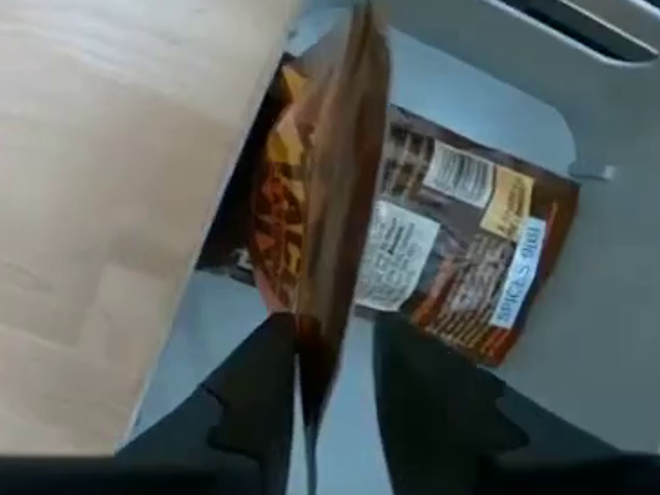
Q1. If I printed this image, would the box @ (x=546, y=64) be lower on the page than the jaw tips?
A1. No.

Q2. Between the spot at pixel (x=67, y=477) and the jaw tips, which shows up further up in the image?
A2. The jaw tips.

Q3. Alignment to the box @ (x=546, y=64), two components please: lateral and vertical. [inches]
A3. 2.9 inches to the right, 1.6 inches up.

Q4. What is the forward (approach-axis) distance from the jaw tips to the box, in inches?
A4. Around 3.9 inches.

